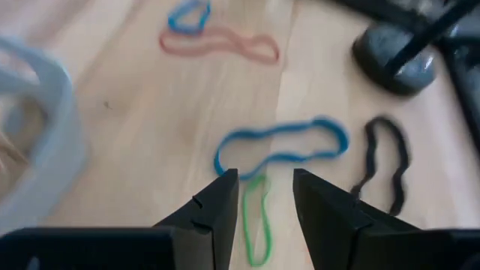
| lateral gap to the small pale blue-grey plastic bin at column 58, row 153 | 118 mm left. |
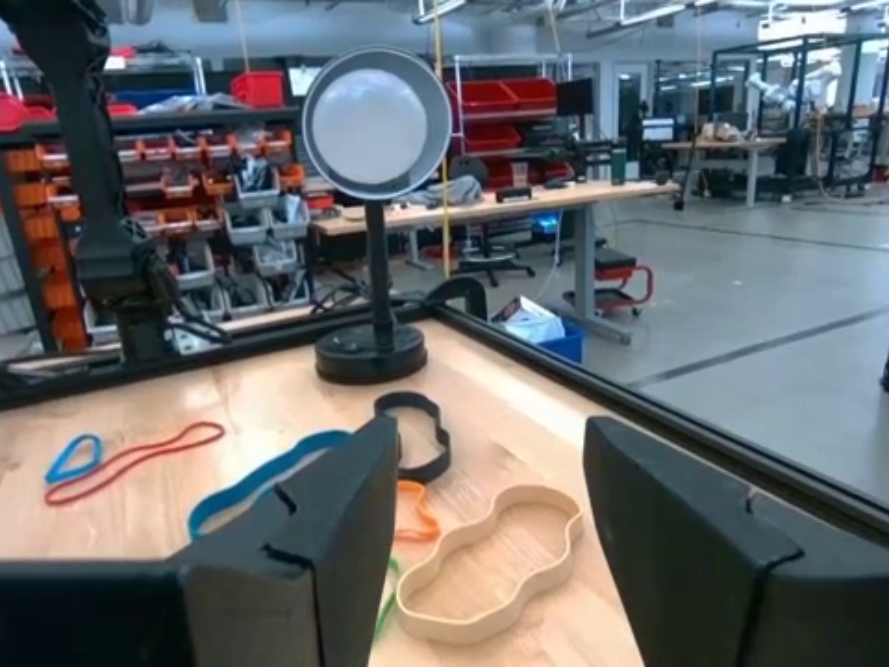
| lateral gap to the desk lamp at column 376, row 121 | 55 mm left. |
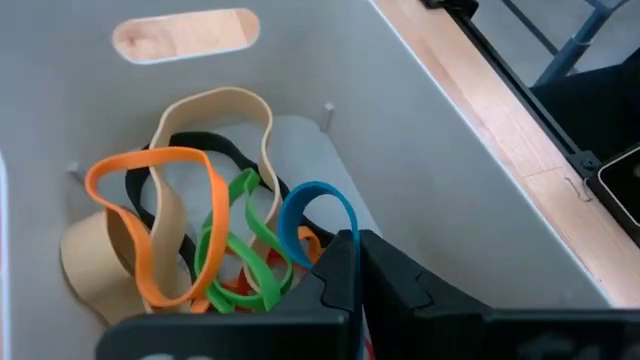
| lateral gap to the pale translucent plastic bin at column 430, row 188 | 36 mm right. |
